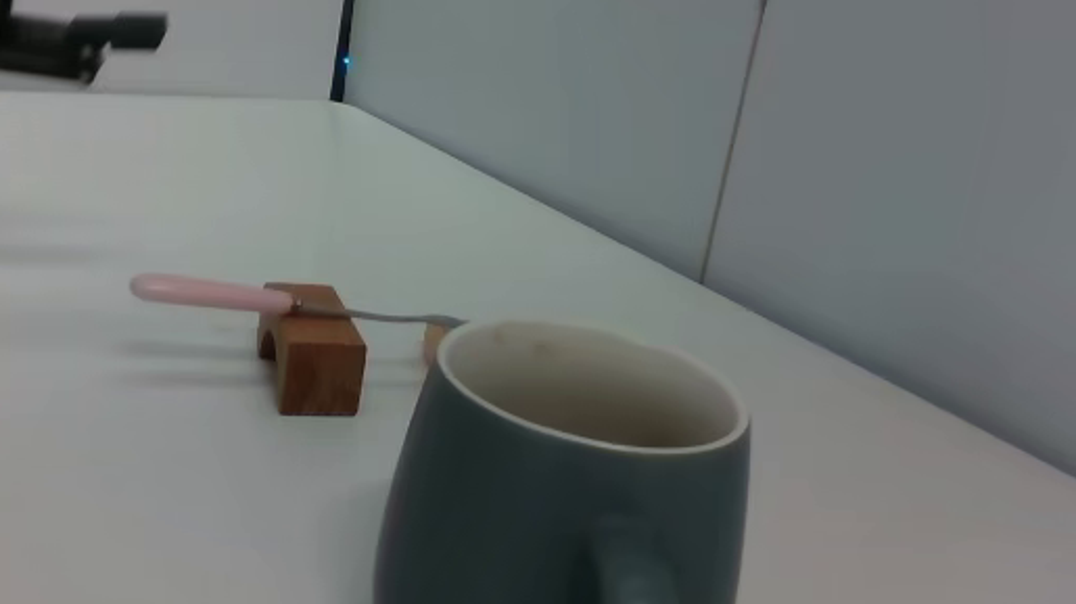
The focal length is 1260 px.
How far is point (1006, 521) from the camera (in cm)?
47.8
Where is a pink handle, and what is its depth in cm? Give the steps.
Pixel: (168, 289)
Edge pixels: (130, 285), (292, 303)
Apparent size = sqrt((292 - 130)**2 + (303 - 285)**2) = 163 px
Real size ~ 6.0 cm
Distance from the camera = focal length * real size / apparent size = 1260 * 6.0 / 163 = 46.4 cm
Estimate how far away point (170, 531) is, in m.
0.378
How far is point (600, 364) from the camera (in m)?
0.353
